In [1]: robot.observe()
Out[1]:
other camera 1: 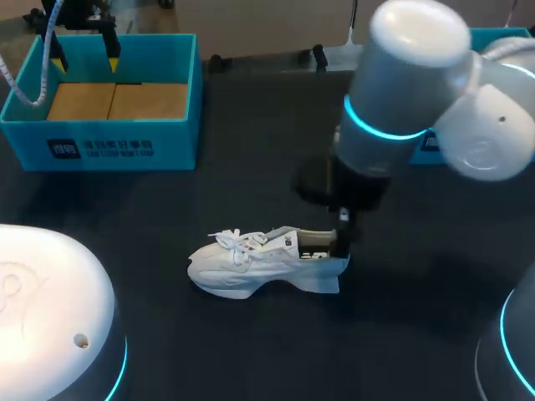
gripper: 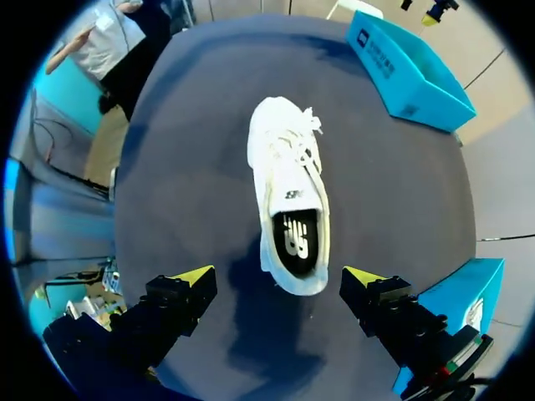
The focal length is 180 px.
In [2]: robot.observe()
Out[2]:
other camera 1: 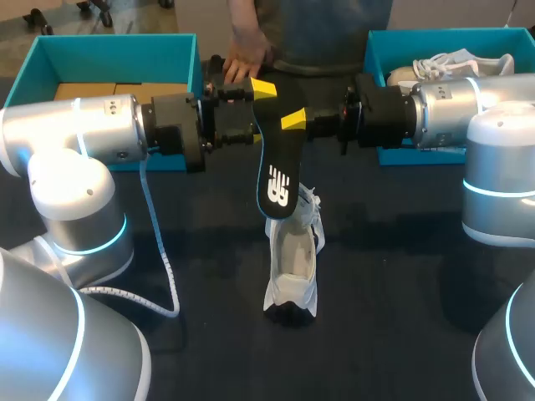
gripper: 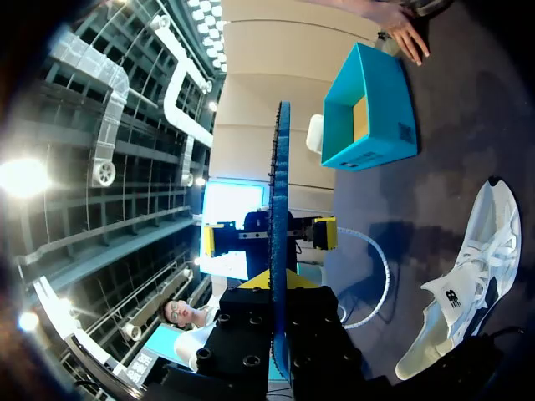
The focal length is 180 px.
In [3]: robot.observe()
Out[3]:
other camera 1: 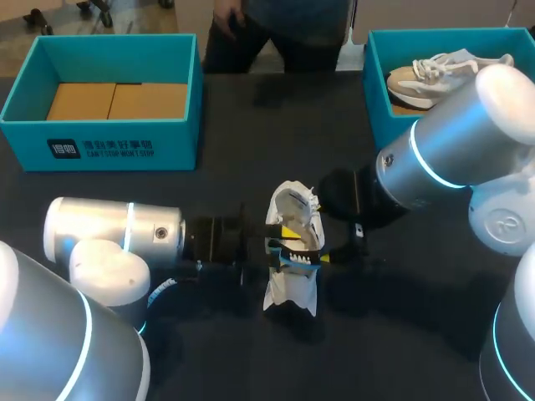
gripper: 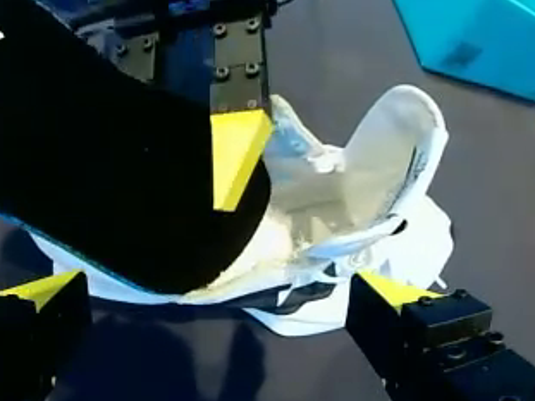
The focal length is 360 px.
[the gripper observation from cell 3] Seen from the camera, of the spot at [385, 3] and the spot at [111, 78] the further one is the spot at [385, 3].
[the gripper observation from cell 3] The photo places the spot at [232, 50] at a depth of 0.13 meters.
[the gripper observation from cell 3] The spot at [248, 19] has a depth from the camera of 0.13 meters.
